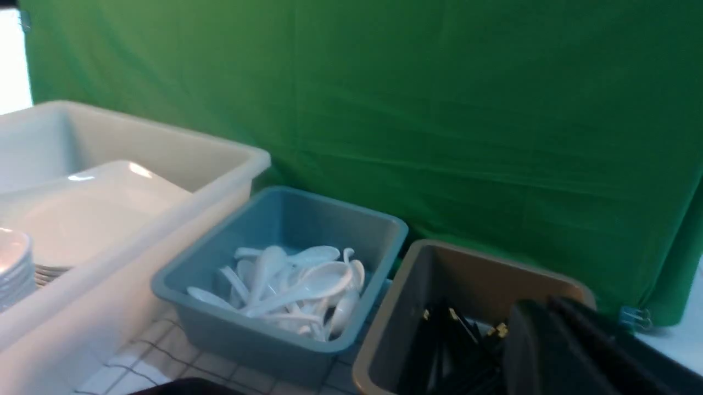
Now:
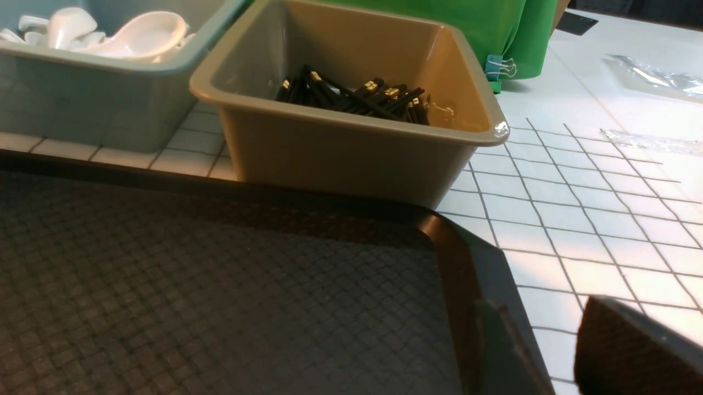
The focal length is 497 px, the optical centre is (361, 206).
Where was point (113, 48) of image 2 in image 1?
[297, 290]
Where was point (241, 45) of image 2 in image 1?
[394, 314]
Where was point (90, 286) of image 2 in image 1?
out of view
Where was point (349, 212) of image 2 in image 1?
out of view
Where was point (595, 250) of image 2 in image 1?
out of view
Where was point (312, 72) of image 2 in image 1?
[449, 309]
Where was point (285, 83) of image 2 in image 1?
[426, 314]
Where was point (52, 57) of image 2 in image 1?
[260, 331]
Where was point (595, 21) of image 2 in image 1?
out of view
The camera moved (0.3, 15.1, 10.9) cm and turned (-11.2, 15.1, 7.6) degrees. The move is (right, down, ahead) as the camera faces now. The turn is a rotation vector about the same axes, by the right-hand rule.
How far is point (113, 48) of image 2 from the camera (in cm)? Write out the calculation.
Same point in image 1: (297, 290)
Lens distortion: small
Without the rotation = (297, 290) rotated by (11.2, -15.1, -7.6) degrees = (164, 211)
Shift in y = 211 - 48 = 163 px
Pixels from centre = 211 - 206 = 5 px
Depth = (focal length * move down - pixels from centre * move ahead) / shift = (497 * 15.1 - 5 * 10.9) / 163 = (7504.7 - 54.5) / 163 = 7450.2 / 163 = 45.7 cm
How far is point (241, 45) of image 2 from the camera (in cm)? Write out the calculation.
Same point in image 1: (394, 314)
Lens distortion: small
Without the rotation = (394, 314) rotated by (11.2, -15.1, -7.6) degrees = (270, 219)
Shift in y = 219 - 45 = 174 px
Pixels from centre = 219 - 206 = 13 px
Depth = (focal length * move down - pixels from centre * move ahead) / shift = (497 * 15.1 - 13 * 10.9) / 174 = (7504.7 - 141.7) / 174 = 7363 / 174 = 42.3 cm
